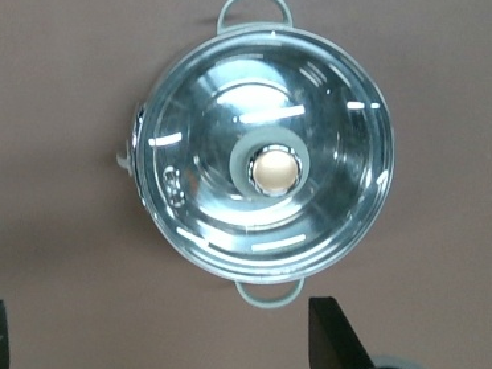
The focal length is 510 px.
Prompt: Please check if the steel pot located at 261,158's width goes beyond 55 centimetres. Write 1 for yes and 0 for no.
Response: 0

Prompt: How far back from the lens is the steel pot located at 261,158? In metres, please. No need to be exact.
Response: Approximately 0.43 metres

